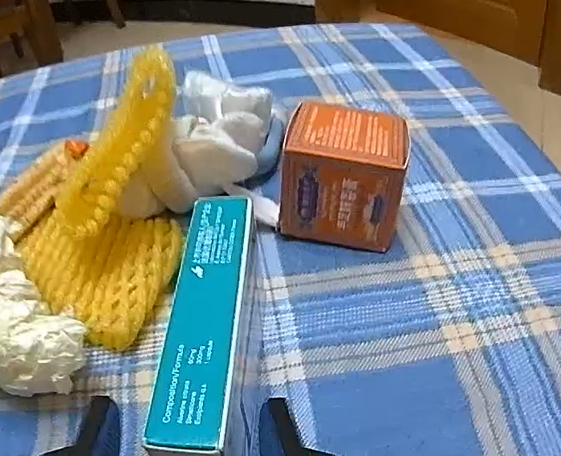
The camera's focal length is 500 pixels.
From the lens, the point at (18, 443) is about 14.6 centimeters away.
From the look of it, the point at (279, 10) is 190.9 centimeters from the camera.
The estimated depth of the point at (528, 409) from the camera is 15.1 centimeters.
In the depth comparison of the point at (558, 441) and the point at (361, 128), the closer one is the point at (558, 441).
The z-distance from the camera to the point at (380, 361) is 17.0 centimeters.
Relative to the camera, the point at (44, 238) sits at a depth of 20.5 centimeters.
